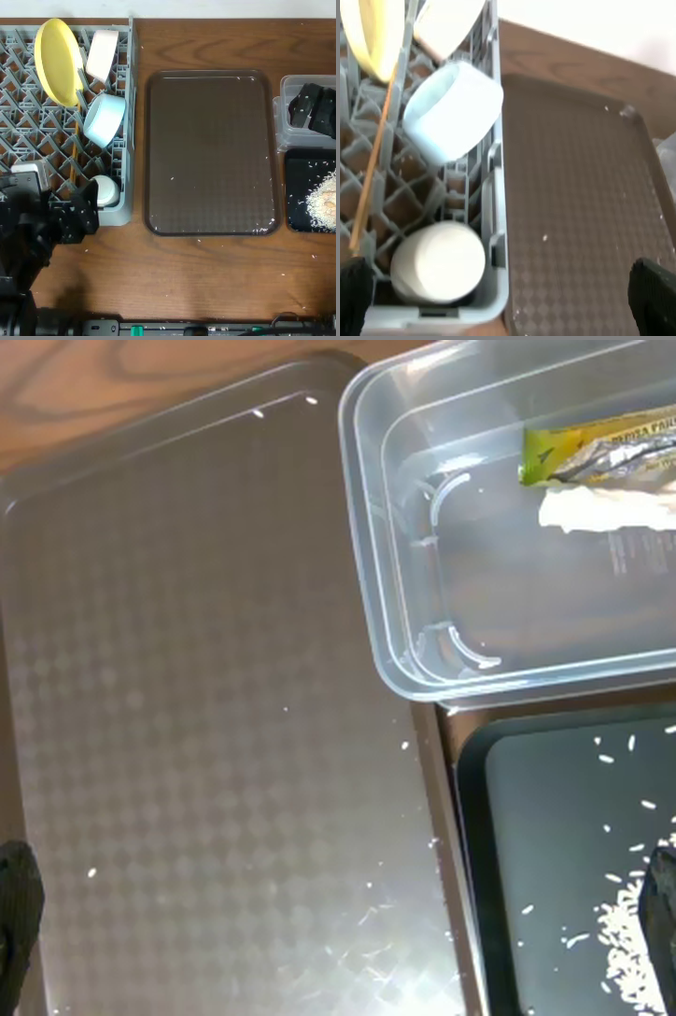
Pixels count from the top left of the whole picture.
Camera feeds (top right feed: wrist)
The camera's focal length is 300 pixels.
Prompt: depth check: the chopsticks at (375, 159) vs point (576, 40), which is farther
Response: Point (576, 40) is the farther one.

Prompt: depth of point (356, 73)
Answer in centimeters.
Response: Somewhere near 36.4 cm.

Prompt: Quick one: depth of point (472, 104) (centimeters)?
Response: About 28.6 cm.

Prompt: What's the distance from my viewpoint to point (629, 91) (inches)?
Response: 24.7 in.

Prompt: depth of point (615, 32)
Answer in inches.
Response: 24.5 in, roughly.

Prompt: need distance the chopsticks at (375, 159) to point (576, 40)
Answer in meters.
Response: About 0.499 m.

